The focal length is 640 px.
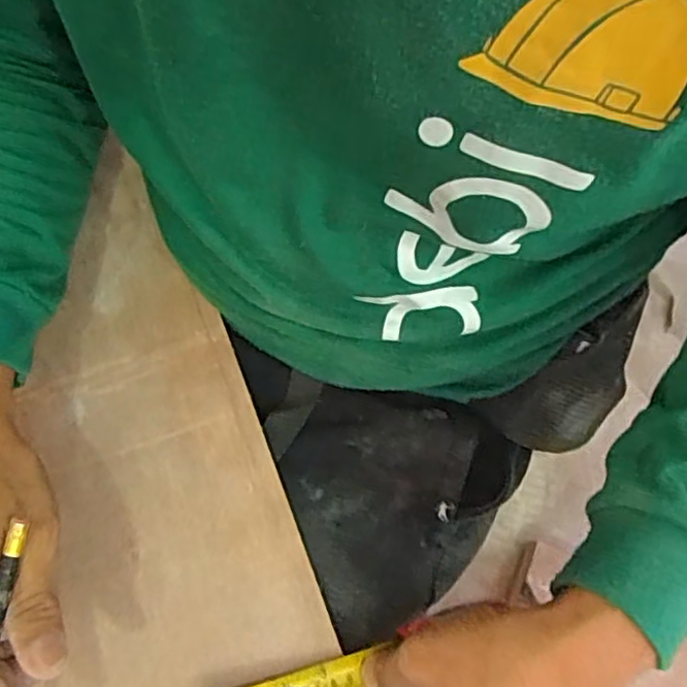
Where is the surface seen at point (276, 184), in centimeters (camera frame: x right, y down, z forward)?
(-3.5, -7.8, 31.9)

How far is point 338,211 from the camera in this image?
1.070ft

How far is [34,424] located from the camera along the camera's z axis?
40.7cm

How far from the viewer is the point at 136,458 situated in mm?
411

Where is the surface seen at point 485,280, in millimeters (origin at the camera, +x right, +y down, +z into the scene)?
(73, -33, 361)

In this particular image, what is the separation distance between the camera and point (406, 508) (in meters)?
0.435

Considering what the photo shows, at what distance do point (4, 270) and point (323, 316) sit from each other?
0.615ft

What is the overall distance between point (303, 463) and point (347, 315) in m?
0.125

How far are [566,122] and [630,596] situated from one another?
20.3 centimetres

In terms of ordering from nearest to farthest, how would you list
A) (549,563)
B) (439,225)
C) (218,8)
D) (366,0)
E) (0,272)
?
1. (366,0)
2. (218,8)
3. (439,225)
4. (0,272)
5. (549,563)

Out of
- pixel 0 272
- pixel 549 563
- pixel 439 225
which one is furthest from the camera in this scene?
pixel 549 563

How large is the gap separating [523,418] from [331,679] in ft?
0.699

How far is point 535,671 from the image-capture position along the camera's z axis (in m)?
0.301

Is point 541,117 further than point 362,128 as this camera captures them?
No

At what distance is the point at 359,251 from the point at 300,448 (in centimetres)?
16.0

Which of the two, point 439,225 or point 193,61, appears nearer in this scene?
point 193,61

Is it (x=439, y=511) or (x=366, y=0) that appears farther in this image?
(x=439, y=511)

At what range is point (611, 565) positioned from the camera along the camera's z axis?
1.017 feet

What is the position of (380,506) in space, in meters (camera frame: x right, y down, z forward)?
(0.022, 0.110, 0.433)

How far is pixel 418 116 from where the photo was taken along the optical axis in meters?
0.253

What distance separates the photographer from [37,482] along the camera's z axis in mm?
313

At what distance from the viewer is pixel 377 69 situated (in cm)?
24.2

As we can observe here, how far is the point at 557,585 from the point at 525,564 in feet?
0.756
